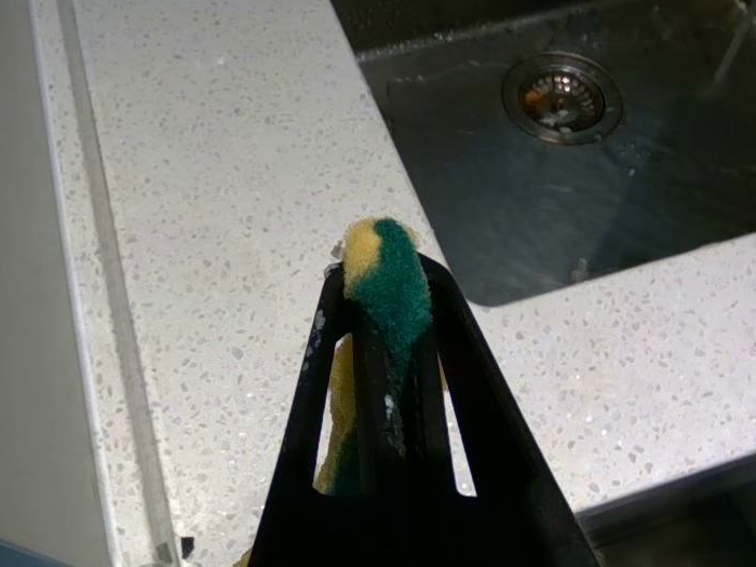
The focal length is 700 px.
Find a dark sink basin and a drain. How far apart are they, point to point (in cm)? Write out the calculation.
Dark sink basin: pixel (538, 22), depth ≈ 73.2 cm
Drain: pixel (563, 100), depth ≈ 69.8 cm
Difference across the image ≈ 9.4 cm
Depth difference = 73.2 - 69.8 = 3.4 cm
Total distance = sqrt(difference across the image^2 + depth difference^2) = sqrt(9.4^2 + 3.4^2) = 10.0 cm
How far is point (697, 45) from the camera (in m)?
0.731
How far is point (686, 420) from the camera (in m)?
0.308
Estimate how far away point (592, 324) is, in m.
0.331
